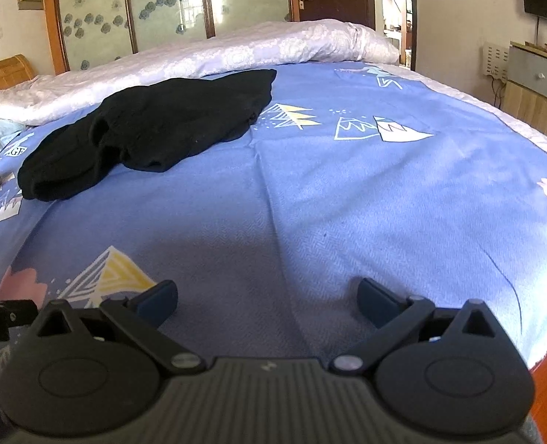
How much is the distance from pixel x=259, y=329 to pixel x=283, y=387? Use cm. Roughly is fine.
Roughly 11 cm.
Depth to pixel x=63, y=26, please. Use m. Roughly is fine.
It's 1.43 m away.
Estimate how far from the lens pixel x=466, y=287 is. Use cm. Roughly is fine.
The depth is 16 cm.
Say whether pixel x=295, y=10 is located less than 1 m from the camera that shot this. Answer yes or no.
no
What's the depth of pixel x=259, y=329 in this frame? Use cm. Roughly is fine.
The depth is 16 cm.
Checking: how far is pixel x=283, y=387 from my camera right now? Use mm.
Approximately 49 mm.
